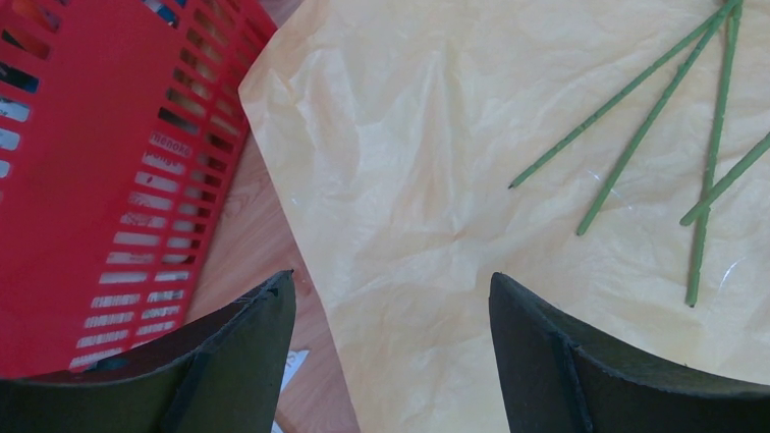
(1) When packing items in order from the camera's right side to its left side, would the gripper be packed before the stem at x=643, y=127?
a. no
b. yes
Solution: a
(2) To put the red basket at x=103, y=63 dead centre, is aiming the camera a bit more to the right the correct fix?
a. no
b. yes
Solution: a
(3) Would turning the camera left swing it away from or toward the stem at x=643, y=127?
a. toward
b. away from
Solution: b
